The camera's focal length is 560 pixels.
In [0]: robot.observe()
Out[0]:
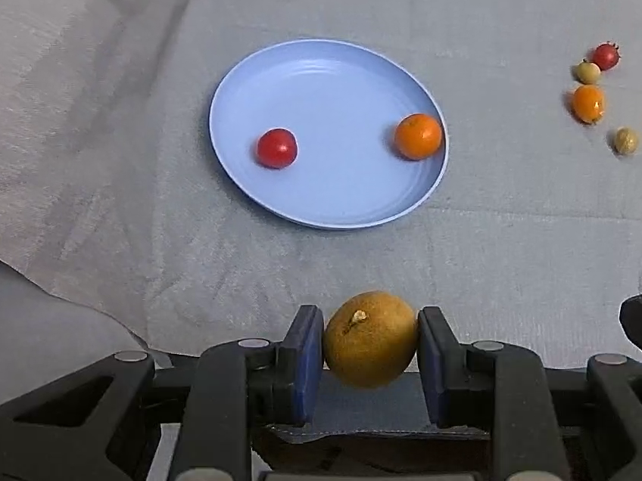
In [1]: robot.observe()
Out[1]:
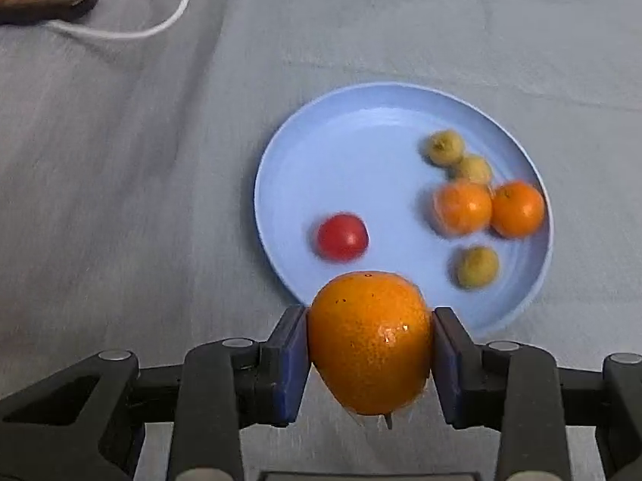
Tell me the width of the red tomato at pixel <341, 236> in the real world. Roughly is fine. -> 31 millimetres
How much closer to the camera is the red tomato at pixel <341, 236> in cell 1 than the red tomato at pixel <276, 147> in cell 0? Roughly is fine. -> 90 millimetres
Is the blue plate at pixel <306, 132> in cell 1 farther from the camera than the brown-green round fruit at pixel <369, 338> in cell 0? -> yep
